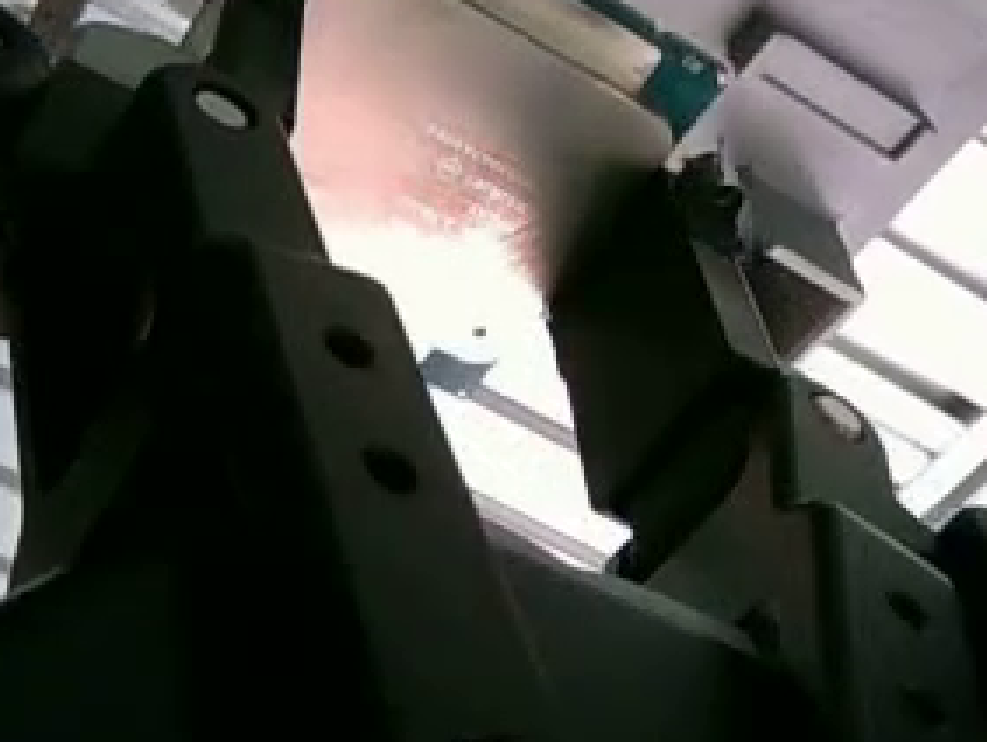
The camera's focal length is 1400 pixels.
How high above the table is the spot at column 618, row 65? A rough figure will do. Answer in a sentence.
Relative to the table, the height of the spot at column 618, row 65 is 9 in.
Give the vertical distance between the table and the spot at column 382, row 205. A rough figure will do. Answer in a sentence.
Measured up from the table, the spot at column 382, row 205 is at 9 in.
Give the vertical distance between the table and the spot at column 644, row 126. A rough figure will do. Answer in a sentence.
Relative to the table, the height of the spot at column 644, row 126 is 9 in.
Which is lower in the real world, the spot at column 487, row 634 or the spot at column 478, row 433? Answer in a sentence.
Of the spot at column 487, row 634 and the spot at column 478, row 433, the spot at column 478, row 433 is lower.
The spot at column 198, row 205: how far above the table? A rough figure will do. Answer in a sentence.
The spot at column 198, row 205 is 11 in above the table.
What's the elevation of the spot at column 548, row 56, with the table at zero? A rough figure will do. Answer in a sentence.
Relative to the table, the height of the spot at column 548, row 56 is 9 in.
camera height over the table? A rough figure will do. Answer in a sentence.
The camera is 14 in above the table.
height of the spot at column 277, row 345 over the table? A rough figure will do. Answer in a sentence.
Relative to the table, the height of the spot at column 277, row 345 is 11 in.
